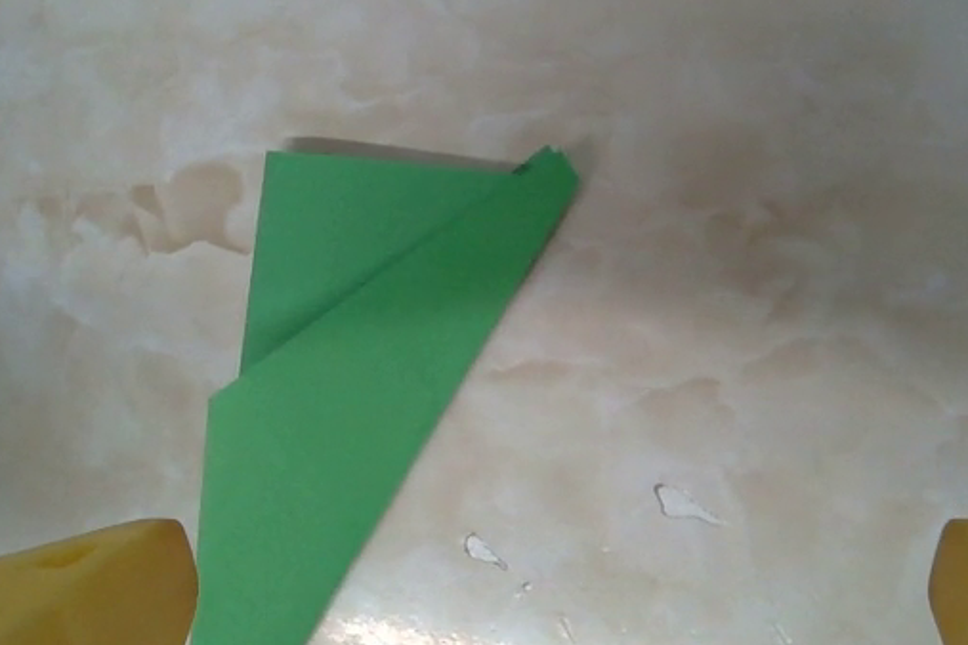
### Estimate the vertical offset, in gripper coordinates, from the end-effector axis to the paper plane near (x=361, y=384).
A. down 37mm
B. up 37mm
A.

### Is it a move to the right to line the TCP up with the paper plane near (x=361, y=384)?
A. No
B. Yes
A.

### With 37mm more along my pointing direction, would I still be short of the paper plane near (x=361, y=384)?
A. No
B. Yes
B.

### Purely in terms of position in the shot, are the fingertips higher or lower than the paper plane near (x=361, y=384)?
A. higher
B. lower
B.

